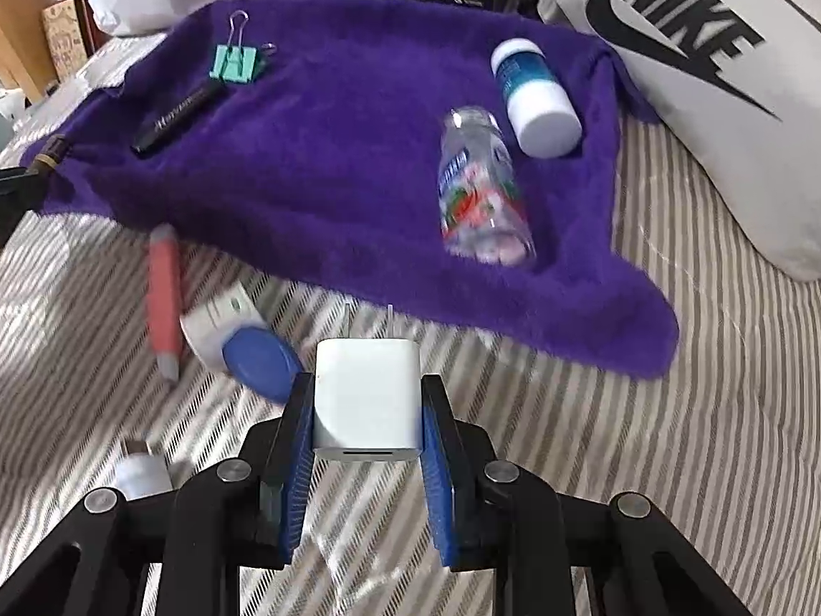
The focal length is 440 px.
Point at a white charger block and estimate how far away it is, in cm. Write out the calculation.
Position in the image: (368, 384)
Endpoints: (367, 339), (367, 460)
Apparent size = 460 − 339 = 121 px
Real size ≈ 3.0 cm
Distance from the camera = focal length × real size / apparent size = 440 × 3.0 / 121 = 10.9 cm
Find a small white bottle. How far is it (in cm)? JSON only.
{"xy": [547, 128], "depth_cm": 20.4}
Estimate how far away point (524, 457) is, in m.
0.152
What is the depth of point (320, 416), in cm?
10.1
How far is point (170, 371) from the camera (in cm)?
18.0
